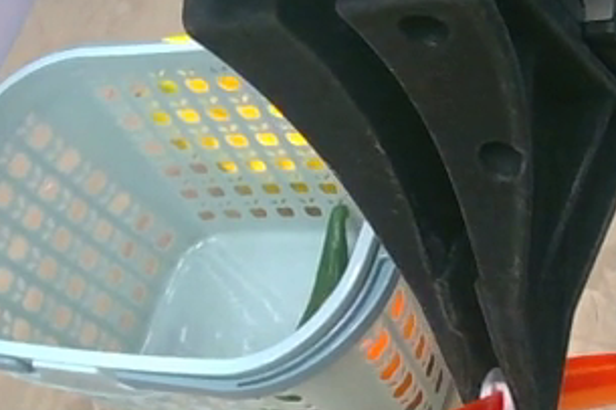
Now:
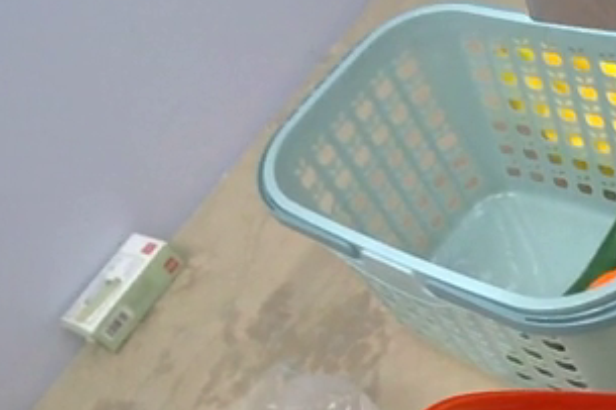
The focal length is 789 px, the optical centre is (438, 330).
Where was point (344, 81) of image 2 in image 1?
out of view
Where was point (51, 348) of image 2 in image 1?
out of view
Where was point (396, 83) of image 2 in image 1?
[33, 155]
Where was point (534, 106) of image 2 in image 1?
[199, 140]
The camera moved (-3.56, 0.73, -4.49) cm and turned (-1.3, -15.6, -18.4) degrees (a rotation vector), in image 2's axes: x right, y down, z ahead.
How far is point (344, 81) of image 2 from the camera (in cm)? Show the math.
Match in image 1: out of view, so can't triangulate
Depth by eye ≈ 52.9 cm
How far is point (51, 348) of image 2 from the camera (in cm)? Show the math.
Match in image 1: out of view, so can't triangulate
Depth by eye ≈ 73.7 cm
